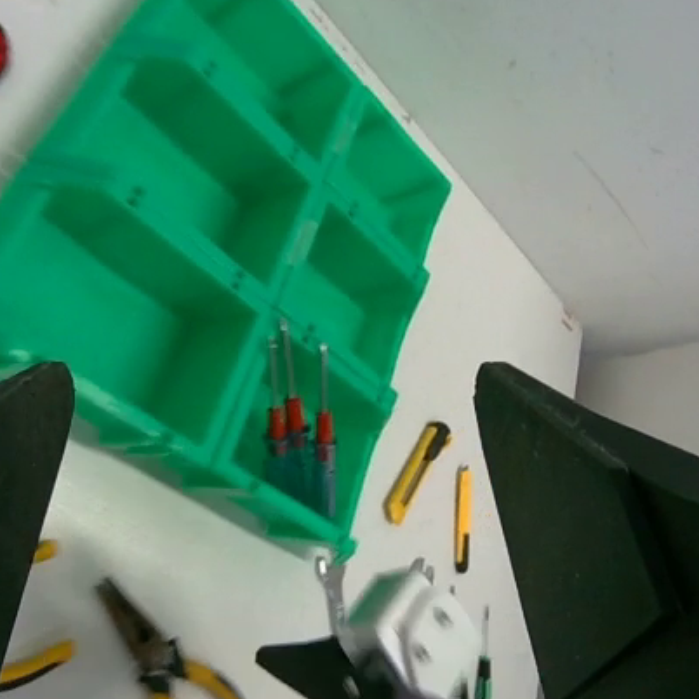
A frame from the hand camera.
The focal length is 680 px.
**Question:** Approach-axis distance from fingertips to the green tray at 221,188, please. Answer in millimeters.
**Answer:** About 340 millimeters.

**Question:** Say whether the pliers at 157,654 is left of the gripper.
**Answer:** Yes.

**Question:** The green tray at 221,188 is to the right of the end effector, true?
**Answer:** No.

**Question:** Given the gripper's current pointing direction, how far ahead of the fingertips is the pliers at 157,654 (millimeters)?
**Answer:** About 18 millimeters.

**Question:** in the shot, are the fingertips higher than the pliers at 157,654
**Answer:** Yes.

